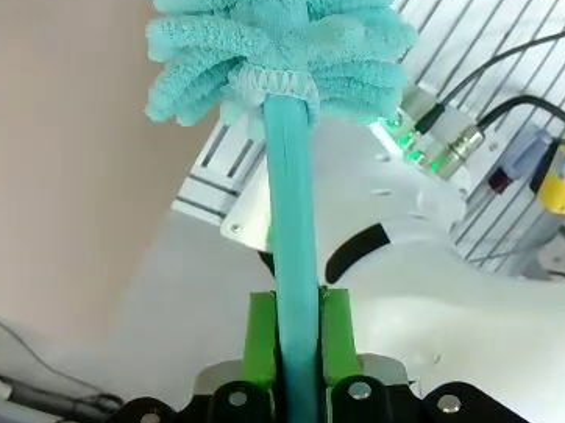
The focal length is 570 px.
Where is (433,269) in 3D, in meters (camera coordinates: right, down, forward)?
(0.100, 0.039, 0.366)

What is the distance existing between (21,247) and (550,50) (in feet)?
1.83

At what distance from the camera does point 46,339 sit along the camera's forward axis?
63.96 inches

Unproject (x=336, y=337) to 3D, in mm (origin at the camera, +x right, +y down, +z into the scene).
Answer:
(12, 28, 124)

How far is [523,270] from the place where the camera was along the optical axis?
73.1 centimetres

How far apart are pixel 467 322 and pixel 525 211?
0.40m

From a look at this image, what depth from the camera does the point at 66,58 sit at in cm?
34.5

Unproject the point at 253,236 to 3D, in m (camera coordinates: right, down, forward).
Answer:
(-0.030, 0.027, 0.599)

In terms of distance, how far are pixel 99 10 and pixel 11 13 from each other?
0.06 m

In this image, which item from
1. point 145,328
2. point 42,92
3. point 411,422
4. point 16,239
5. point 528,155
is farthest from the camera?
point 145,328

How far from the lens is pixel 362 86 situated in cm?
13.7

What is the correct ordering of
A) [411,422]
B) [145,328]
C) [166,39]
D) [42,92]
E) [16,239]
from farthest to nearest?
[145,328] > [16,239] > [42,92] > [166,39] > [411,422]

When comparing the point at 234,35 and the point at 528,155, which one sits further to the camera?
the point at 528,155

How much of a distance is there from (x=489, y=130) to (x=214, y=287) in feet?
3.81

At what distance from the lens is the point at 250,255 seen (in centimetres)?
158.7

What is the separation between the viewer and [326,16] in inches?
4.99

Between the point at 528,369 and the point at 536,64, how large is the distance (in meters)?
0.40

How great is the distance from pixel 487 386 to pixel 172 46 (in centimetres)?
24.9

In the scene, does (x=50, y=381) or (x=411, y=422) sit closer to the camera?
(x=411, y=422)

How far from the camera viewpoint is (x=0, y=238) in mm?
413

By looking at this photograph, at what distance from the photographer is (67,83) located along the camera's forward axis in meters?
0.35

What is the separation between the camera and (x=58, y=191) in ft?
1.31

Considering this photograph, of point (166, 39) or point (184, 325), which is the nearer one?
point (166, 39)
